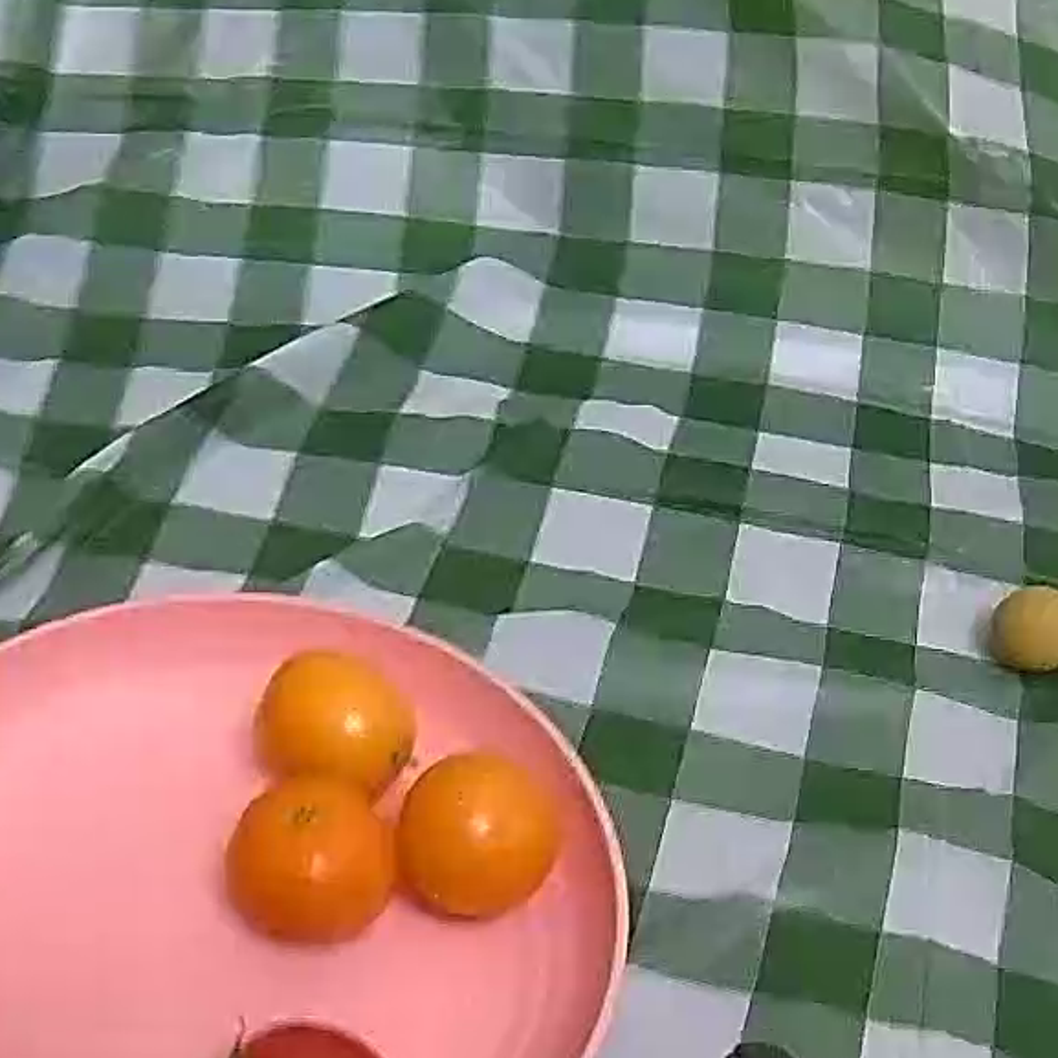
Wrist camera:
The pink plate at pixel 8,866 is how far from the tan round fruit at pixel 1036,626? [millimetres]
298 mm
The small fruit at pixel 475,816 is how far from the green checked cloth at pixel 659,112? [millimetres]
329 mm
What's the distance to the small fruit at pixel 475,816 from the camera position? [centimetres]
31 cm
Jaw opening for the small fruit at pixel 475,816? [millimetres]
37 mm
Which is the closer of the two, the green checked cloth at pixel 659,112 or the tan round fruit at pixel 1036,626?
the tan round fruit
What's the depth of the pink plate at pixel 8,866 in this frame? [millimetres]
338 mm
